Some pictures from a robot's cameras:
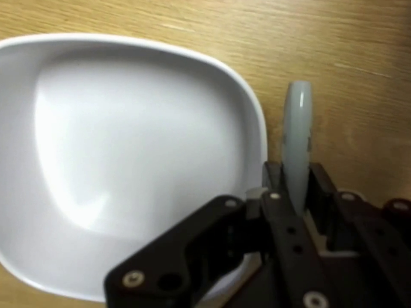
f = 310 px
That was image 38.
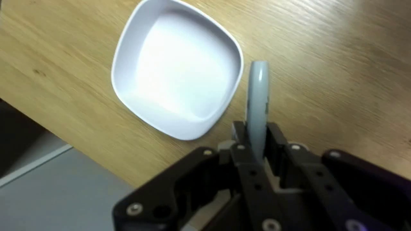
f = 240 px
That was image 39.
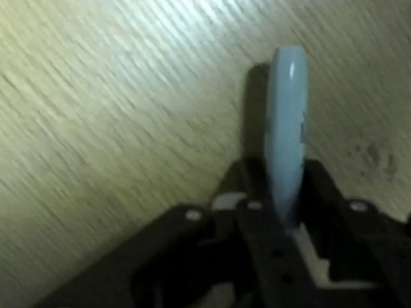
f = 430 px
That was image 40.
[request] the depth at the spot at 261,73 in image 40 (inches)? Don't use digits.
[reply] Seven inches
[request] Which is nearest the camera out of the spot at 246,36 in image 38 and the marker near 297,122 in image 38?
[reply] The marker near 297,122 in image 38
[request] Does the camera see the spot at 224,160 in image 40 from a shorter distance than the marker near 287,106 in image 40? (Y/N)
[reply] N
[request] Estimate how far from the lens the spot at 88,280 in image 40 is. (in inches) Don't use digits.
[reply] Four inches
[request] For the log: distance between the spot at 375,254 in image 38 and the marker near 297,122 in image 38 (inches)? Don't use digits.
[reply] Three inches
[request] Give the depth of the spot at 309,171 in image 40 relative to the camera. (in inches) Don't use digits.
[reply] Six inches
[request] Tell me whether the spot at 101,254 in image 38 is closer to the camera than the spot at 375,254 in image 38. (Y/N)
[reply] N
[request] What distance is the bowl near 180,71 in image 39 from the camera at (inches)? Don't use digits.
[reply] Fifteen inches
